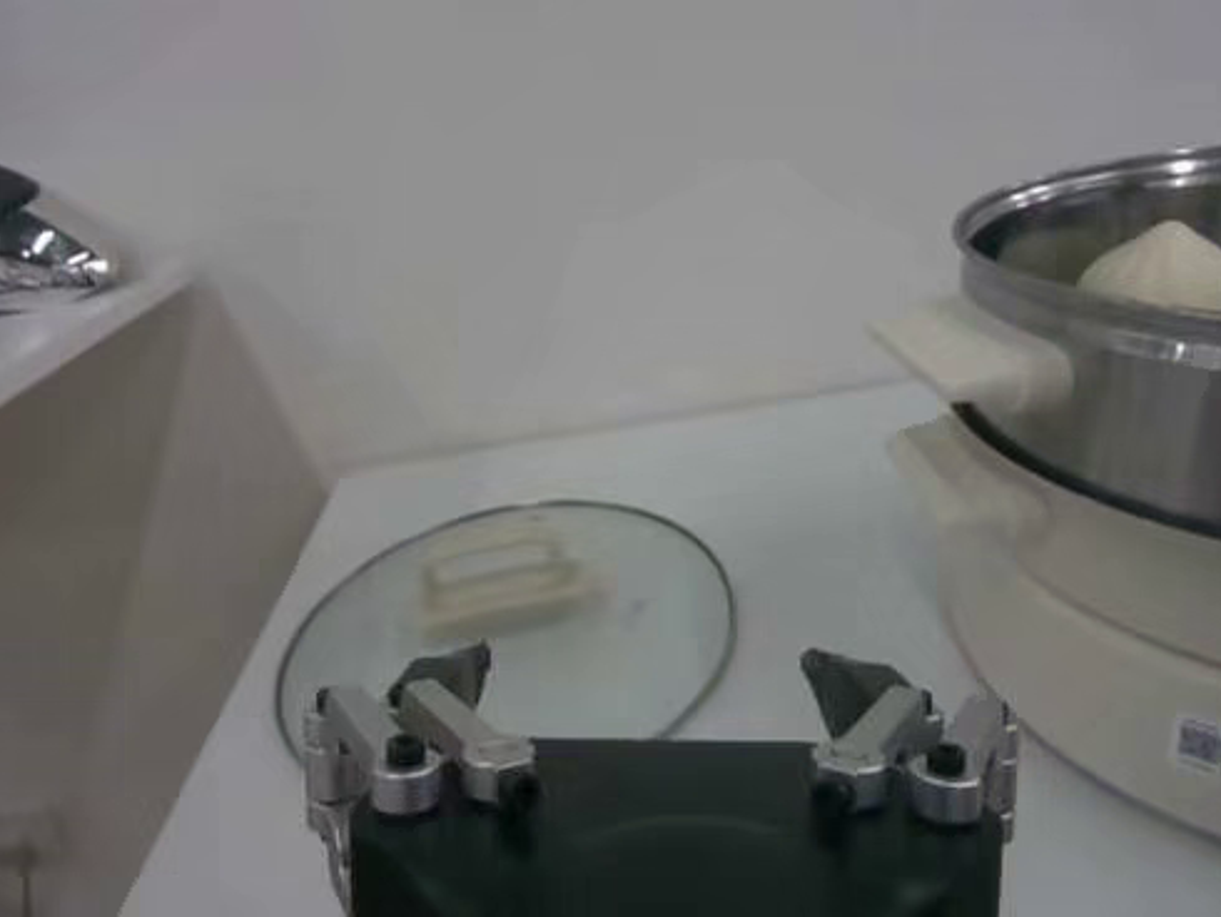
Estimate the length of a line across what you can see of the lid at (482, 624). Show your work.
True span ≈ 28.0 cm
Edge pixels: (298, 634), (734, 612)
Apparent span = √((734 - 298)² + (634 - 612)²) = 437 px
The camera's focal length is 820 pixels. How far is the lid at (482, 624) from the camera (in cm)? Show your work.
Depth = focal length × true span / apparent span = 820 × 28.0 / 437 = 52.5 cm
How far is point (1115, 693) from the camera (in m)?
0.32
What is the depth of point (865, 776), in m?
0.15
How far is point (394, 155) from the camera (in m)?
0.62
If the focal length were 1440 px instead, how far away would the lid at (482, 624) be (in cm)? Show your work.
Depth = focal length × true span / apparent span = 1440 × 28.0 / 437 = 92.3 cm
